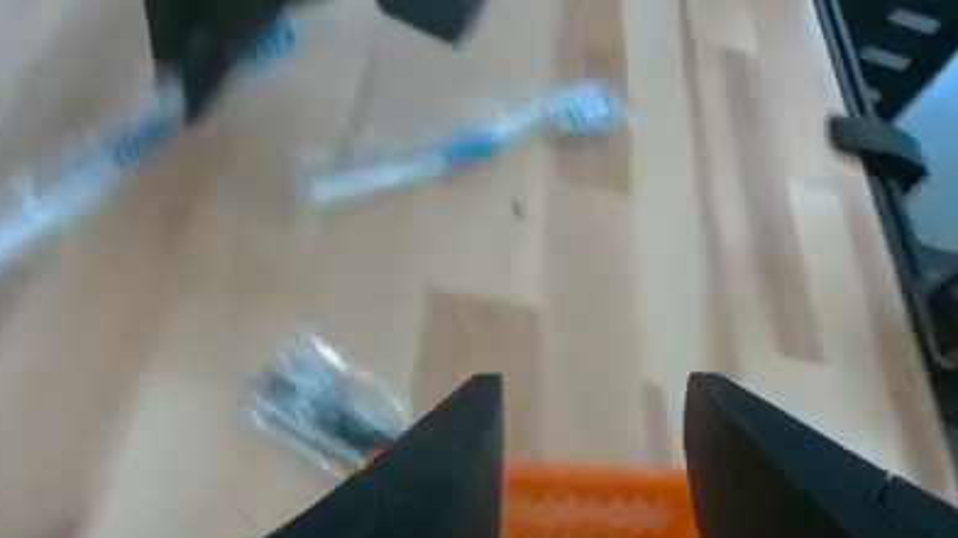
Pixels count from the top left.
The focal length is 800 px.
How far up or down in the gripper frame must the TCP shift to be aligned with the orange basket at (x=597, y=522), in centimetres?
That's 9.8cm down, gripper frame.
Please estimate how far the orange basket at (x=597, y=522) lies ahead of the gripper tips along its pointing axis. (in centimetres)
10.4cm or so.
